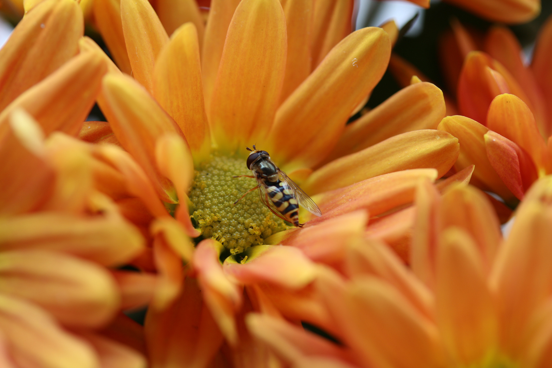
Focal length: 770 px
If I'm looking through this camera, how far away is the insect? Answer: 7.6 centimeters.
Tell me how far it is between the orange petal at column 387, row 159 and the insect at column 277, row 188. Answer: That's roughly 1.1 centimeters.
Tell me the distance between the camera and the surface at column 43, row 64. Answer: 6.6 centimeters or so.
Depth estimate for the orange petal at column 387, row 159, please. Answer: It's about 7.3 centimeters away.
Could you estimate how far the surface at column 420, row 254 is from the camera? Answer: About 6.0 centimeters from the camera.
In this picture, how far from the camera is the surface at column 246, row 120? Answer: It's 7.9 centimeters away.
